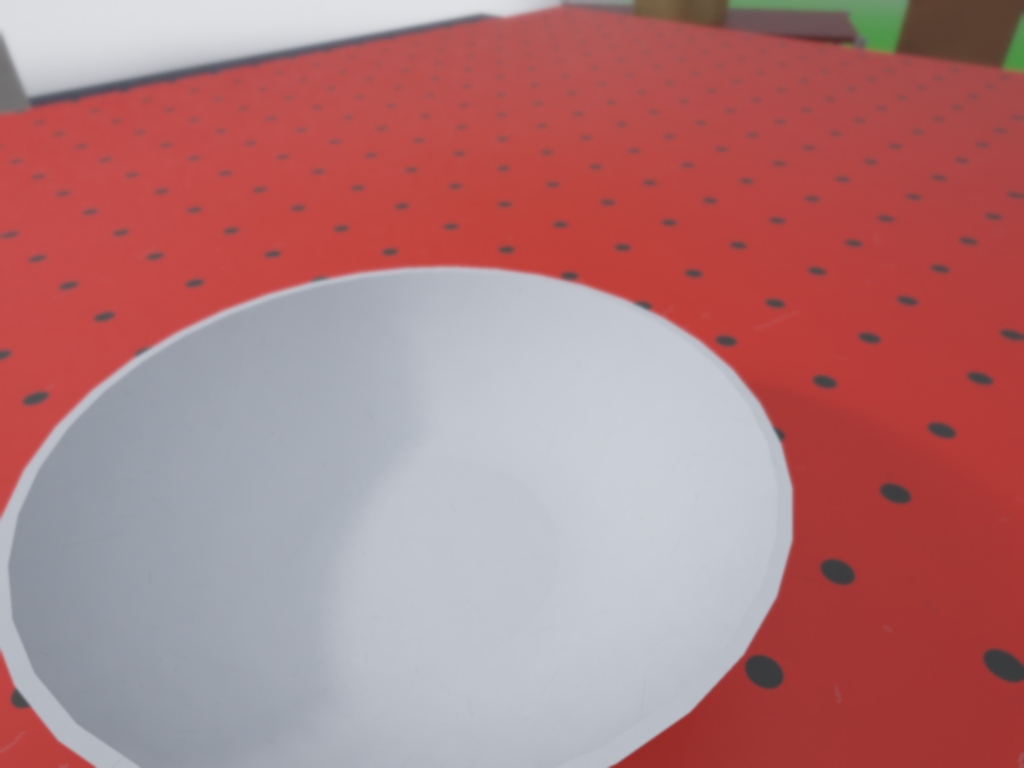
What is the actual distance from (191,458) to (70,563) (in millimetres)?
48

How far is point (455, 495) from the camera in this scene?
0.688 ft

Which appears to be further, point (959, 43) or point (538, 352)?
point (959, 43)

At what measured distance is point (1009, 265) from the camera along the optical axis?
0.33 m

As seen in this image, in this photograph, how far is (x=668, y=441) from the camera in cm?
19.9

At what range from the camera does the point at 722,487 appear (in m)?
0.17

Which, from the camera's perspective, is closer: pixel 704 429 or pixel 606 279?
pixel 704 429

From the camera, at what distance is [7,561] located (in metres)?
0.14

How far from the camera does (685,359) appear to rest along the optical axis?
0.661 ft

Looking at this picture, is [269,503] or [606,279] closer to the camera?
[269,503]

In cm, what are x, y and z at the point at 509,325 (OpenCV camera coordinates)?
(-0.1, -1.9, 23.6)

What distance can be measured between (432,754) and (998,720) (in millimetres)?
123

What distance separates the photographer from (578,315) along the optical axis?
22.7cm

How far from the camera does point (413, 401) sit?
0.770ft

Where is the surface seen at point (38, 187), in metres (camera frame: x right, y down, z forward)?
(-0.277, -0.115, 0.422)

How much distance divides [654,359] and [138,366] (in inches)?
5.64

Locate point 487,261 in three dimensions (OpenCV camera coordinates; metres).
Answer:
(-0.012, -0.058, 0.339)

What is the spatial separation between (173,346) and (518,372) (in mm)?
102

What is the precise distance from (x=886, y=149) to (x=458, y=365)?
0.37 m

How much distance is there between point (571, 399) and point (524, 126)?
1.114ft

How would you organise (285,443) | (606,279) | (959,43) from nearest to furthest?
(285,443)
(606,279)
(959,43)

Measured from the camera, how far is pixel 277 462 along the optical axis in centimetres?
21.4

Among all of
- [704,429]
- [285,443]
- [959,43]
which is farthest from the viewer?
[959,43]
